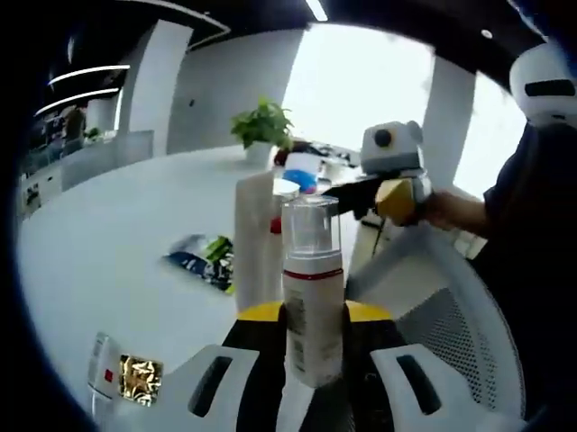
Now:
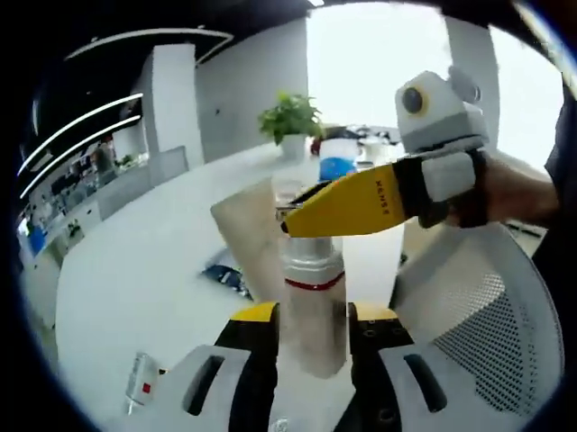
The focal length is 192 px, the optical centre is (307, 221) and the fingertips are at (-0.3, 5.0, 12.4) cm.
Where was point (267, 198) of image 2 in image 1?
[269, 191]
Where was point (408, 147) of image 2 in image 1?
[367, 169]
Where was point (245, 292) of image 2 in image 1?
[210, 279]
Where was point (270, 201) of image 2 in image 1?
[270, 194]
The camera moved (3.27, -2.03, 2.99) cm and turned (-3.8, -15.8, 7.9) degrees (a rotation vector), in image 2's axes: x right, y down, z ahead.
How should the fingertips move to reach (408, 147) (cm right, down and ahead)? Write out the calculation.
In image 1: (367, 169)
Lens distortion: too large to triangulate
Estimated depth ≈ 14.5 cm
Right of the camera ≈ 9.1 cm
Down from the camera ≈ -6.7 cm
From the fingertips = (right, down, depth) - fingertips = (9.1, -6.7, 14.5) - (-0.3, 5.0, 12.4) = (9.4, -11.7, 2.1) cm
Between the fingers? no
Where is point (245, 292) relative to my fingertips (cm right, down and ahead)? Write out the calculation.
In image 1: (210, 279)
Lens distortion: too large to triangulate
Estimated depth ≈ 26.5 cm
Right of the camera ≈ -9.3 cm
Down from the camera ≈ 10.6 cm
From the fingertips = (right, down, depth) - fingertips = (-9.3, 10.6, 26.5) - (-0.3, 5.0, 12.4) = (-9.0, 5.6, 14.1) cm
Between the fingers? no
